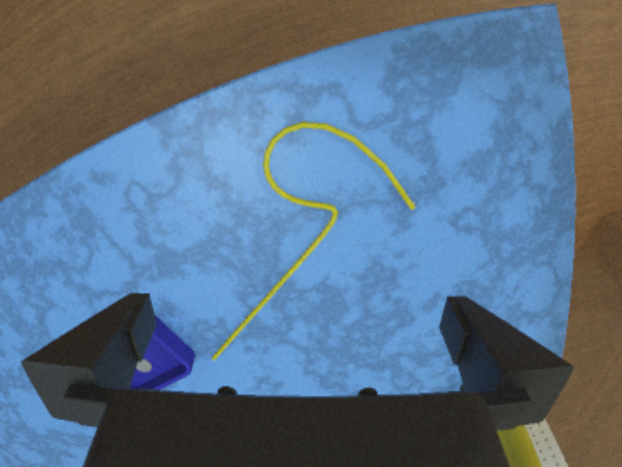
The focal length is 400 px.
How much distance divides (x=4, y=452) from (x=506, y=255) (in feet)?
3.306

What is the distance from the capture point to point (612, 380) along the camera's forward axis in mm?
1672

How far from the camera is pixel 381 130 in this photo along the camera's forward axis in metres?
0.356

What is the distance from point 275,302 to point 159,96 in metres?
0.813

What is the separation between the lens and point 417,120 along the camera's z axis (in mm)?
352

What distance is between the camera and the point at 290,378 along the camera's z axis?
1.621 feet

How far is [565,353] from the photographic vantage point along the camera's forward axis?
153.1cm

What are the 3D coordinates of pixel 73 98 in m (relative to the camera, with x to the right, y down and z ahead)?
(-0.672, -0.402, 0.980)

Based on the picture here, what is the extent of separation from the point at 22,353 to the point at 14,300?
0.101 m

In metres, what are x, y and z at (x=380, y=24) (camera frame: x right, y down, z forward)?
(0.178, -0.544, 0.946)

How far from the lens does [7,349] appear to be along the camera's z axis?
1.516 feet

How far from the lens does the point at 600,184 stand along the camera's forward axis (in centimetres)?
116.1

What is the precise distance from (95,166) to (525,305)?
517 mm

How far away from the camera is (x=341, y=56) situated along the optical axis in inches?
12.78

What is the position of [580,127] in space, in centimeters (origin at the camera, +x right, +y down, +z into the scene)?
(85.8, -36.0, 107.1)

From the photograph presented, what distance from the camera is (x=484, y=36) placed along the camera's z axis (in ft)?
1.035
